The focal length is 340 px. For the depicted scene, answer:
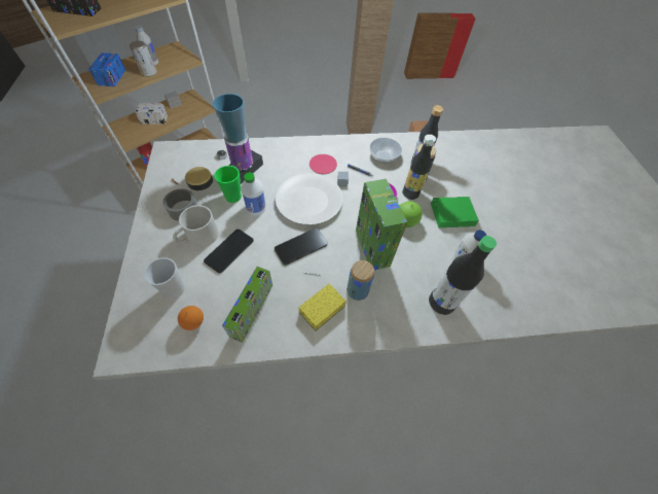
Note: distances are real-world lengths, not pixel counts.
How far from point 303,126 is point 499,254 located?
6.216 feet

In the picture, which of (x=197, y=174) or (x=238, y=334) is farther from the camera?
(x=197, y=174)

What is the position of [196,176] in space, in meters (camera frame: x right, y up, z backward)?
(-0.436, 0.232, -1.117)

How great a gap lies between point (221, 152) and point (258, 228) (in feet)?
1.20

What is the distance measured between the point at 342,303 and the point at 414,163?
1.583 ft

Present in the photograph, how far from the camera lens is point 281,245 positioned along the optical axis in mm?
1015

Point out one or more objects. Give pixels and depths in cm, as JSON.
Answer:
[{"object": "can", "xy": [198, 178], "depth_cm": 111.3}, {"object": "box", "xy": [379, 223], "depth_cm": 83.0}, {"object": "cup", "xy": [231, 118], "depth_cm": 96.1}]

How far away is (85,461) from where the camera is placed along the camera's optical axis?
135.4cm

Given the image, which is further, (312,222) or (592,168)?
(592,168)

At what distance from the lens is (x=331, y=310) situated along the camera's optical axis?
0.88m

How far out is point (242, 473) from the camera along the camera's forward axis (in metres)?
1.35

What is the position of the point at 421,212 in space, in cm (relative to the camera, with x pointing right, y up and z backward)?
(28.1, 10.5, -103.5)

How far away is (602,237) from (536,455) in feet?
3.18

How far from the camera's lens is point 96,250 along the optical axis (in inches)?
74.06

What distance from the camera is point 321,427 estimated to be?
145.2 centimetres

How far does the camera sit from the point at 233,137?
1.02 m

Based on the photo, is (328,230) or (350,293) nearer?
(350,293)

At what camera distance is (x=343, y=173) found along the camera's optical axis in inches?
45.26
